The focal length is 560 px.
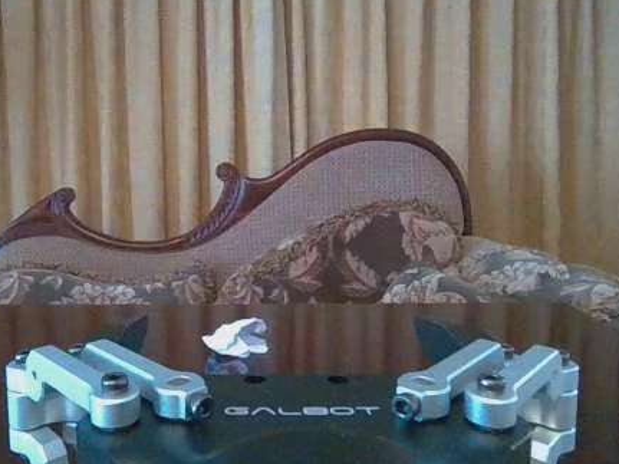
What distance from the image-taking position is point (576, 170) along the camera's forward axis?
2.518 metres

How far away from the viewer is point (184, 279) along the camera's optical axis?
169.9 centimetres

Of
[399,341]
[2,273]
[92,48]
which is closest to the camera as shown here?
[399,341]

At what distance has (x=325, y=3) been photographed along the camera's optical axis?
233.7cm

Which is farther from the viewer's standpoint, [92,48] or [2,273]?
[92,48]

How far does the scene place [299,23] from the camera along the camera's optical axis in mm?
2322

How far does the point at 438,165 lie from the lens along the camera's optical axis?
1.884 meters

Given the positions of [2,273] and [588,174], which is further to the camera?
[588,174]

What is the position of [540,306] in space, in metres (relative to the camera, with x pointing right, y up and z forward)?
(0.281, -0.090, 0.723)

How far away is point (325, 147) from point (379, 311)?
1229mm

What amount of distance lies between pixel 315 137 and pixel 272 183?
57.7 centimetres

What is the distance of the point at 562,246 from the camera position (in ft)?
8.121

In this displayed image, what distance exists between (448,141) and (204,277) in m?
1.273

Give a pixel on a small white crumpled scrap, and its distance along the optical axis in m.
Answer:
(236, 338), 0.530 m

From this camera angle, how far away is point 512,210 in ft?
8.208

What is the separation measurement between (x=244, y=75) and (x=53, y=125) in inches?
33.60

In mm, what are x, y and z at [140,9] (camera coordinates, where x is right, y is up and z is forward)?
(-712, 939, 2254)

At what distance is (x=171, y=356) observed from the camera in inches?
20.96
